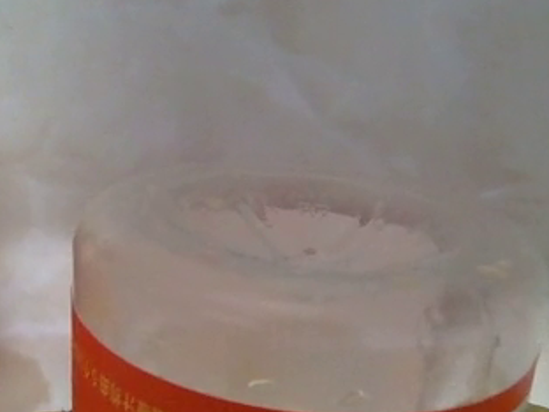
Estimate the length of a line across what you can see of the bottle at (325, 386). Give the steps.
Actual size ≈ 5.2 cm
Edges: (74, 386), (528, 386)
Size in the image = 528 - 74 = 454 px
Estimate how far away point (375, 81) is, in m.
0.116
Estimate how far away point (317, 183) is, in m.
0.120
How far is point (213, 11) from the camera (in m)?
0.120
